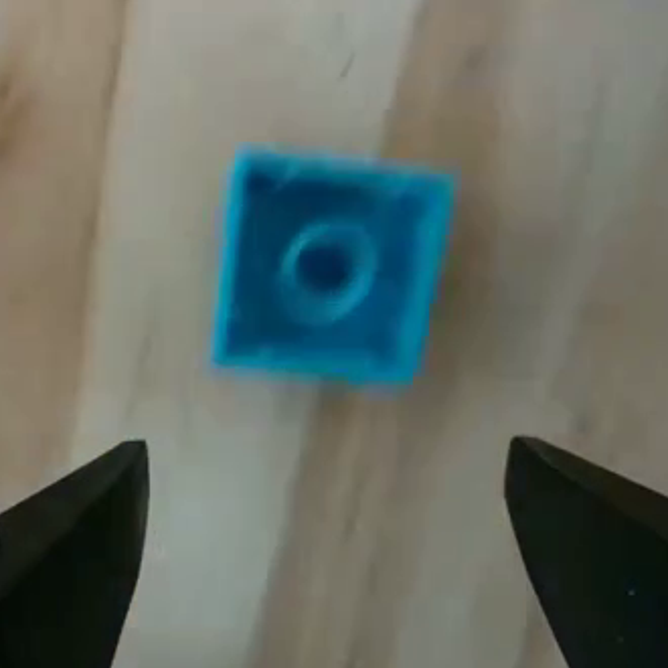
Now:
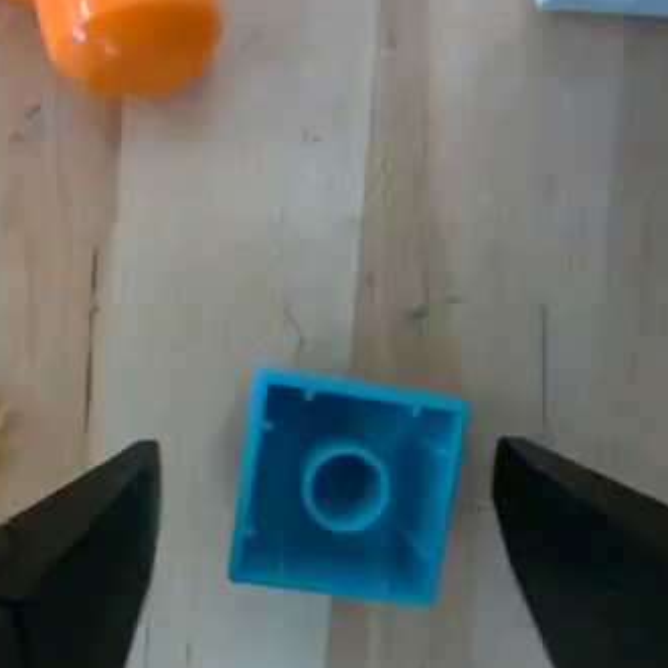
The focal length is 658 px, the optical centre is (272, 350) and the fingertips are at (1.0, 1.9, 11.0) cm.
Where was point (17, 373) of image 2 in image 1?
[35, 49]
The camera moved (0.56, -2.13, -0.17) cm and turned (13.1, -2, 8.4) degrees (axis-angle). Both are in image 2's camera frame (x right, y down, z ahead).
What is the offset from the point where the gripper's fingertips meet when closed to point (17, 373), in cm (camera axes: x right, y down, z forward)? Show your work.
In image 1: (35, 49)
Lens distortion: small
With the camera's turn undone = (35, 49) rotated by (-13.1, 2, -8.4) degrees = (48, 251)
Parallax in y = 251 − 373 = -122 px
Pixels from centre = 251 − 350 = -99 px
Depth = (focal length × move down − pixels from centre × move ahead) ÷ parallax = (658 × (-2.13) − (-99) × (-0.17)) ÷ (-122) = (-1401.54 − 16.83) ÷ (-122) = -1418.37 ÷ (-122) = 11.6 cm
Right of the camera = (x − centre x) × depth ÷ focal length = (17 − 272) × 11.6 ÷ 658 = -4.5 cm
Down from the camera = (y − centre y) × depth ÷ focal length = (373 − 350) × 11.6 ÷ 658 = 0.4 cm
Offset = (right, down, depth) − fingertips = (-4.5, 0.4, 11.6) − (1.0, 1.9, 11.0) = (-5.5, -1.5, 0.6) cm
Between the fingers? no
